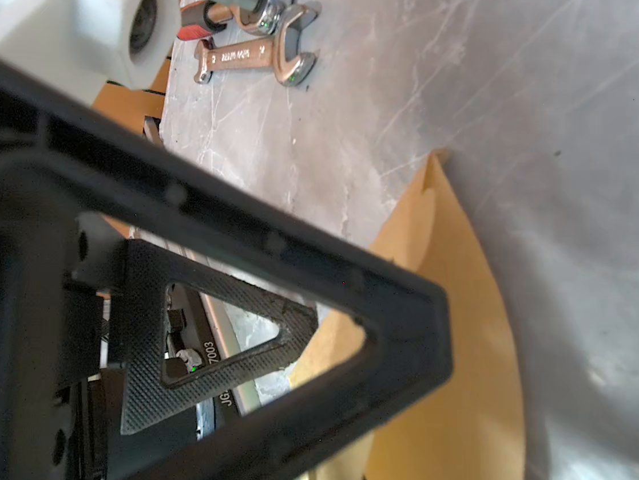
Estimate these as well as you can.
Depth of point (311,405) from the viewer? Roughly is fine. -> About 2 inches.
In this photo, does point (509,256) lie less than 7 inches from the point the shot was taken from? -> Yes
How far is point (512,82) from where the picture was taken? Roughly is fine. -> Point (512,82) sits about 4 inches away.
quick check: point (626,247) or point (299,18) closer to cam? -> Point (626,247) is closer to the camera.
